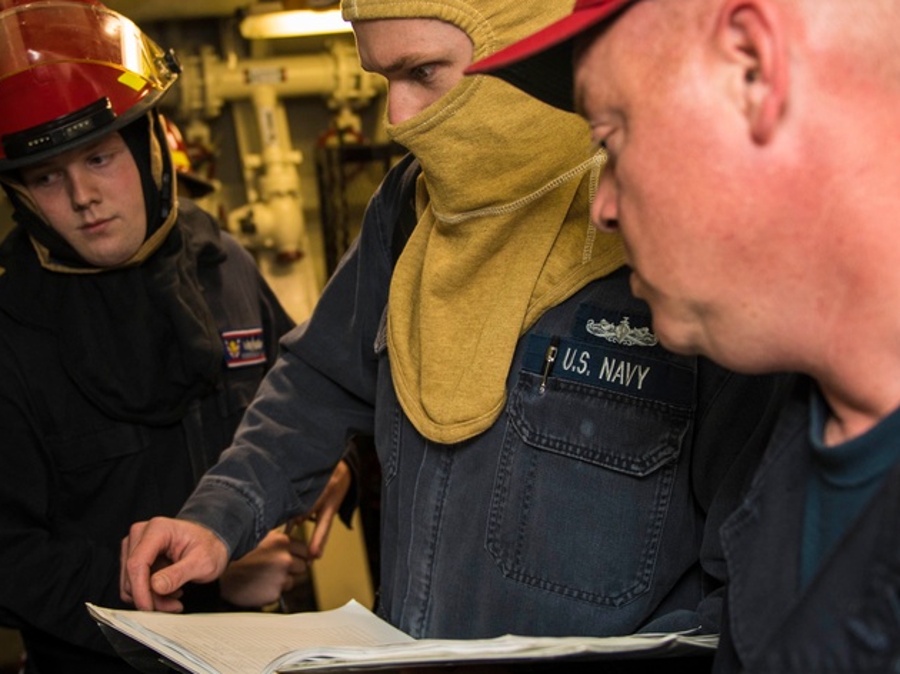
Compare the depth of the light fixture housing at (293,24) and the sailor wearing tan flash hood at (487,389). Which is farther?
The light fixture housing
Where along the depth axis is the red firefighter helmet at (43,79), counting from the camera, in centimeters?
147.1 cm
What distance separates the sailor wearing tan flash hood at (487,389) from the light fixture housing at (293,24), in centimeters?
180.4 cm
